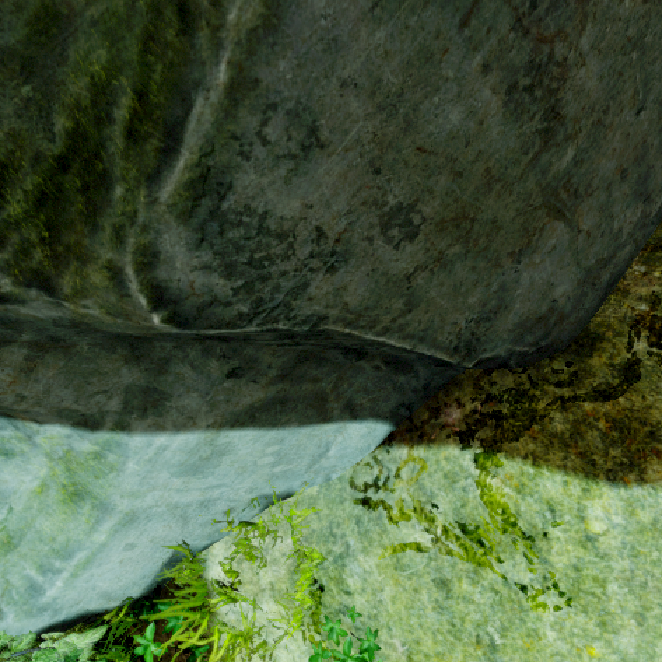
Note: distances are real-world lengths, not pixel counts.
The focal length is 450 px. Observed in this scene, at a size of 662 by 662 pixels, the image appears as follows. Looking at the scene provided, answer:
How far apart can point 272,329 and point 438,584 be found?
161cm

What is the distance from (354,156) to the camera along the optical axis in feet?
3.44

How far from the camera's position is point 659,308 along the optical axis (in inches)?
84.0

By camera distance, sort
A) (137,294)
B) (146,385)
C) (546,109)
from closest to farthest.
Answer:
(137,294), (546,109), (146,385)

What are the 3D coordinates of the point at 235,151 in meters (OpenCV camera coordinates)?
(-0.20, -0.38, 0.95)

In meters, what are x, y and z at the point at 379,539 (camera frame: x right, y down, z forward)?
(0.25, 1.02, 2.25)

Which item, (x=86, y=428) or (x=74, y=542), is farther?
(x=74, y=542)

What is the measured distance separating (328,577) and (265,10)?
92.2 inches

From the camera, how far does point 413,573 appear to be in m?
2.19

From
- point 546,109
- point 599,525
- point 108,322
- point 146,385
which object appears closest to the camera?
point 108,322

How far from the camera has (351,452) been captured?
7.91ft

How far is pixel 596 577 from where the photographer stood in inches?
78.7

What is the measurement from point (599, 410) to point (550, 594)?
2.79ft

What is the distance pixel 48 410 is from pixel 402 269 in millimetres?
1316

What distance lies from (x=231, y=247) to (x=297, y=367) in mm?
883

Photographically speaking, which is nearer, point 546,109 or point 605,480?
point 546,109

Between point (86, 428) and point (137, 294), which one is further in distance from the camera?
point (86, 428)

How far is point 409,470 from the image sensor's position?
2298 millimetres

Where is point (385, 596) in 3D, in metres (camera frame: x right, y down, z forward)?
(0.27, 1.27, 2.21)

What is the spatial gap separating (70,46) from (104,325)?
615 mm

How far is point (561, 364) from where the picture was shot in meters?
2.16

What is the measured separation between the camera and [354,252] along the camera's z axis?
1237 mm

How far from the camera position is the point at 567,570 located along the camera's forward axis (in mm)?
2025
